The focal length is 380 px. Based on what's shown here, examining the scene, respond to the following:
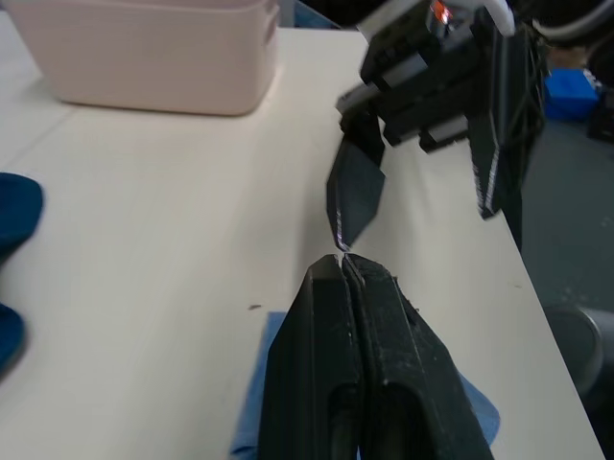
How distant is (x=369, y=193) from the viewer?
0.540 ft

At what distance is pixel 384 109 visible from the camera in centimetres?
16.6

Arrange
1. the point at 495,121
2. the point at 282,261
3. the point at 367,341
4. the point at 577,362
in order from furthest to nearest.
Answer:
the point at 577,362 → the point at 282,261 → the point at 495,121 → the point at 367,341

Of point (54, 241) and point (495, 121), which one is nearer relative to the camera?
point (495, 121)

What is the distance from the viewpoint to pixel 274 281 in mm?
221

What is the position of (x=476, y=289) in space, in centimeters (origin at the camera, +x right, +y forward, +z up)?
(9.9, 22.0, -3.6)

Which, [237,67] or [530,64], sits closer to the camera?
[530,64]

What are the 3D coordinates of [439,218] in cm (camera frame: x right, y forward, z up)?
(9.3, 26.5, 0.7)

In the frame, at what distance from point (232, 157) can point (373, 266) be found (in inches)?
10.14

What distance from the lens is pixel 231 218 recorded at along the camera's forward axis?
0.854ft

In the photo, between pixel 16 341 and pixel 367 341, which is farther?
pixel 16 341

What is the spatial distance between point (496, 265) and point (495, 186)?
0.480ft

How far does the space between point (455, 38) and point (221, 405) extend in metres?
0.180

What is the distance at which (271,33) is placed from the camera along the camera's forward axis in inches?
16.03

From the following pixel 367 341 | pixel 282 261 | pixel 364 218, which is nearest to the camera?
pixel 367 341

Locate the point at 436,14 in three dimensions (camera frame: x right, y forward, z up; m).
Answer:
(0.048, 0.138, 0.078)

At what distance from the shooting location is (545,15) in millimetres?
238

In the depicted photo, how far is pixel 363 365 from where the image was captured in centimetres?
6.1

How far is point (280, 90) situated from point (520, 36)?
32.1 cm

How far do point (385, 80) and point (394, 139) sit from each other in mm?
31

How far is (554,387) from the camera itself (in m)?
0.179

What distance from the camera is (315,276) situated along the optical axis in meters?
0.077

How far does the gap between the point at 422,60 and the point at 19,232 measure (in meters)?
0.257
